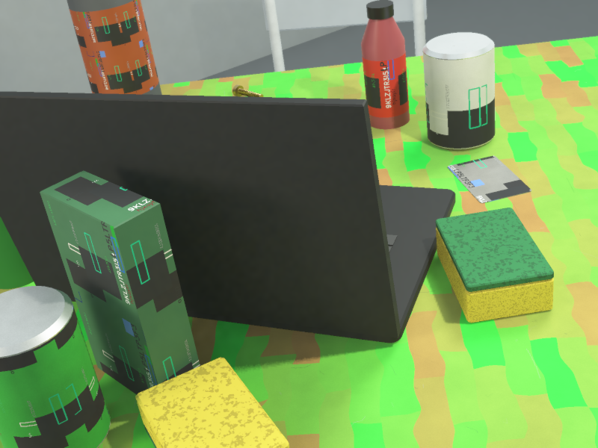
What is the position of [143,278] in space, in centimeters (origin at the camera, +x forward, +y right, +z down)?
(54.4, -10.3, 3.6)

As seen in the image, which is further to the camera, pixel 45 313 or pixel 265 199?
pixel 265 199

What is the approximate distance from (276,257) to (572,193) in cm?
33.5

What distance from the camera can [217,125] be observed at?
1.802ft

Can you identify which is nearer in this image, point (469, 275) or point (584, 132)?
point (469, 275)

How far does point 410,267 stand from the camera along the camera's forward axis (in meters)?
0.699

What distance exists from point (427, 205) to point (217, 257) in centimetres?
23.9

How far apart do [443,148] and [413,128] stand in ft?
0.229

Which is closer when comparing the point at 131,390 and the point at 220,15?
the point at 131,390

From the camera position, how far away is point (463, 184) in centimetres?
83.0

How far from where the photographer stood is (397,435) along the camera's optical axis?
55.4cm

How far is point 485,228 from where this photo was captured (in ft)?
2.264

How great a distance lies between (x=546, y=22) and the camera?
3.827 metres

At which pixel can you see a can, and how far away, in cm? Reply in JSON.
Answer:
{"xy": [460, 90], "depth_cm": 85.6}

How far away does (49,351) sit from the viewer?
521 mm

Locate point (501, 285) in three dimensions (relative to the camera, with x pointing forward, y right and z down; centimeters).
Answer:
(62.7, 15.3, 4.7)

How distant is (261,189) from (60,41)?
300.7 cm

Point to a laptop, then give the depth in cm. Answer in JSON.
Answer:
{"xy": [235, 202], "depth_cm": 59.1}

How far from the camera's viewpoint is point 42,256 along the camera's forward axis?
0.711m
